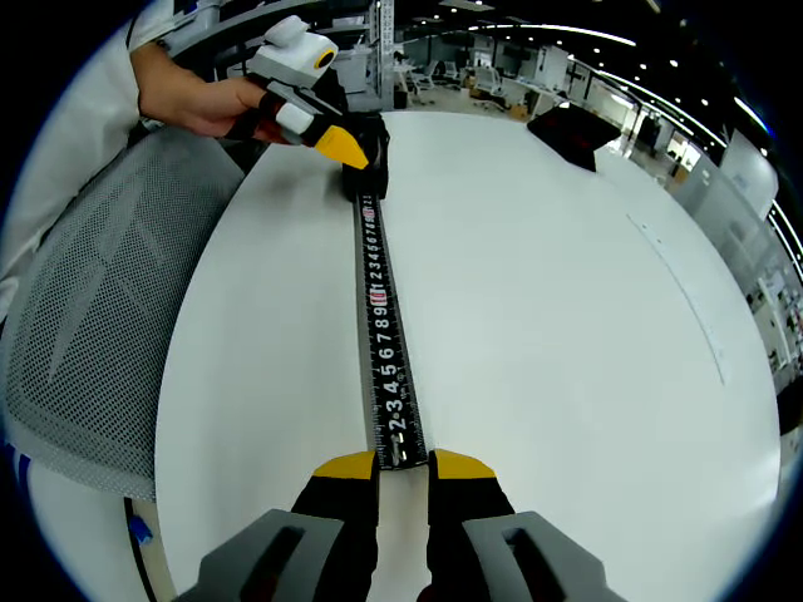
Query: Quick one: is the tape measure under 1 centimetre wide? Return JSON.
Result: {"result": false}
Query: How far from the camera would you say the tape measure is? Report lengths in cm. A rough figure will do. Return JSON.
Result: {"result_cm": 14}
